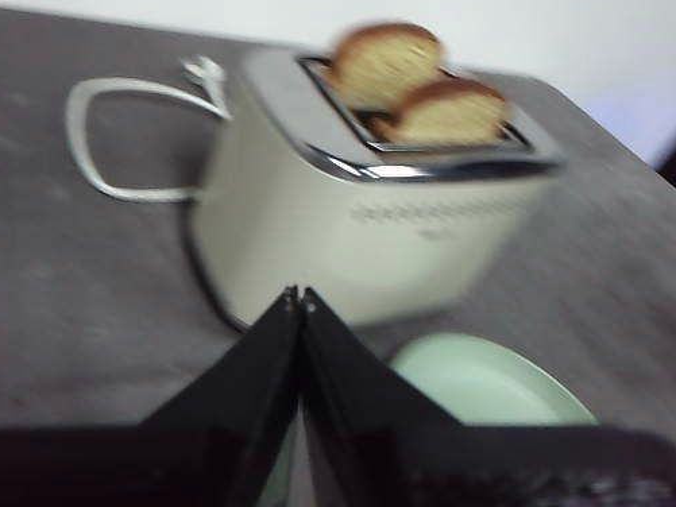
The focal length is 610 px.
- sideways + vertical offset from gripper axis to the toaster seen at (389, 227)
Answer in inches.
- Go 2.4in to the right and 3.8in down.
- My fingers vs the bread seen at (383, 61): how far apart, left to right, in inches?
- That's 2.5in to the right.
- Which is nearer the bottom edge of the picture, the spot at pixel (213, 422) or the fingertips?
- The spot at pixel (213, 422) is closer to the bottom edge than the fingertips.
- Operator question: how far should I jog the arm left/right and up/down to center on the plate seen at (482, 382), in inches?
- Adjust 5.9in to the right and 10.1in down.
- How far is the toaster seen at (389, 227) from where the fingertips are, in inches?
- The gap is 11.0in.
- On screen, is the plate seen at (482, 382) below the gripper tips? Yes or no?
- Yes.
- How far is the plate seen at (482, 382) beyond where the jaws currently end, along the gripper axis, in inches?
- Around 11.8in forward.
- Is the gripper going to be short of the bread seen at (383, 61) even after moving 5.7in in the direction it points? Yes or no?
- yes
